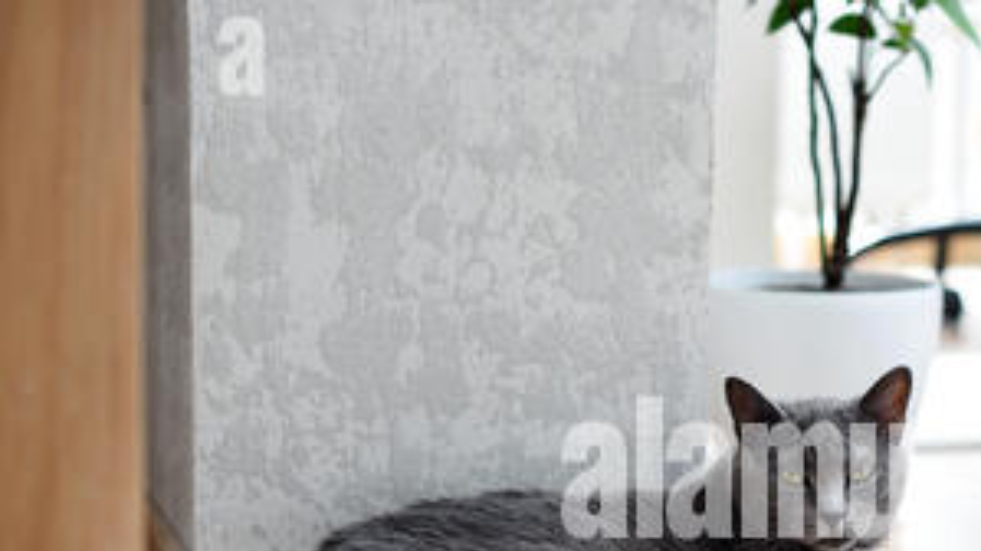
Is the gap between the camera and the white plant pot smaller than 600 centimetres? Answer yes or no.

Yes

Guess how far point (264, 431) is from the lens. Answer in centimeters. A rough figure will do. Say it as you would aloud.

Two hundred sixteen centimetres

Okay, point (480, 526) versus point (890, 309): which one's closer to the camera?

Point (480, 526)

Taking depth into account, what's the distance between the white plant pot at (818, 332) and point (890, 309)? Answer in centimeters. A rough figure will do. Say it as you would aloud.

Six centimetres

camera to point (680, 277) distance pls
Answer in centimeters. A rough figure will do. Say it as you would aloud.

Two hundred twenty-six centimetres

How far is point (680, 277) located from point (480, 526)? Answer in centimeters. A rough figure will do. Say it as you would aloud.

Twenty-nine centimetres

